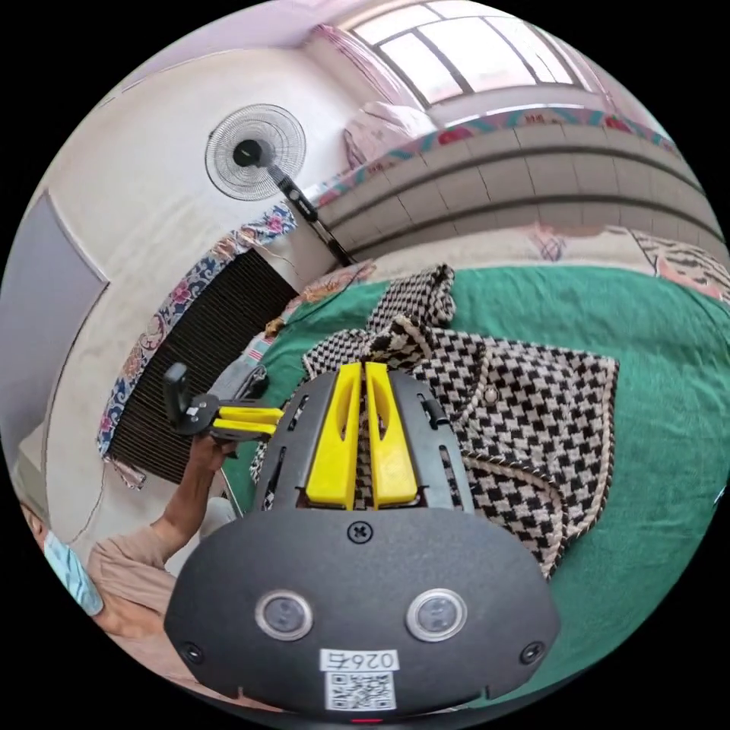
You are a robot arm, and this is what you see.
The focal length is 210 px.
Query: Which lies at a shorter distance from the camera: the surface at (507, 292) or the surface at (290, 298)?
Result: the surface at (507, 292)
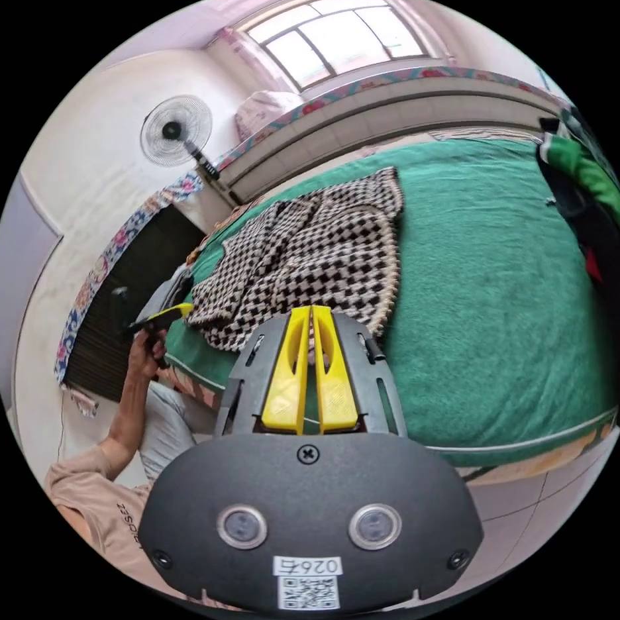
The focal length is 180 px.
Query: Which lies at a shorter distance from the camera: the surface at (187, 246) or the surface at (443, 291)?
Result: the surface at (443, 291)
